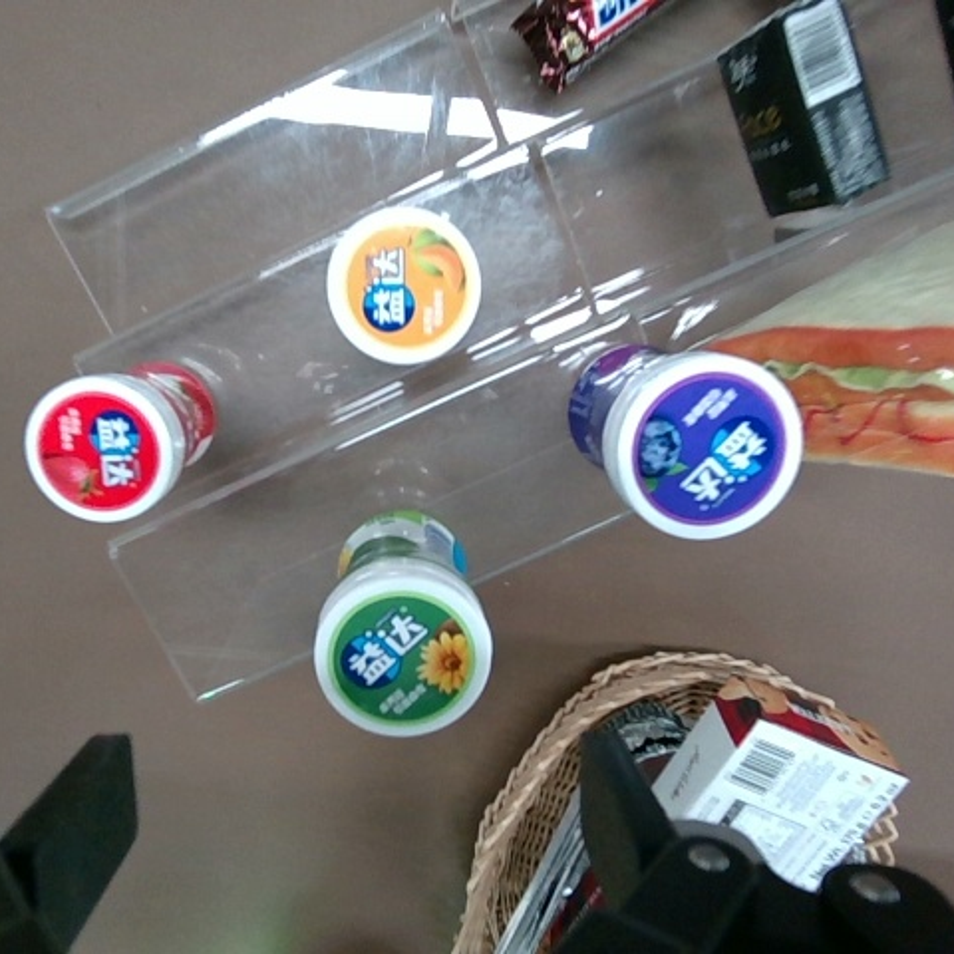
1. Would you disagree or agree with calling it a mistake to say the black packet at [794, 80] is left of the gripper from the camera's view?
agree
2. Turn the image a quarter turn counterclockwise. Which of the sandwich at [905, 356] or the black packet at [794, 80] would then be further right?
the sandwich
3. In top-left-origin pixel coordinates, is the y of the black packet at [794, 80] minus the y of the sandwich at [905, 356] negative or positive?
negative
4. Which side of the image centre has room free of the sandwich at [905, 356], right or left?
left
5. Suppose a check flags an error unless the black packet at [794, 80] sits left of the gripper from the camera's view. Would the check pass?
no
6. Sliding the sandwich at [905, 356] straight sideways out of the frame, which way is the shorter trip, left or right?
right
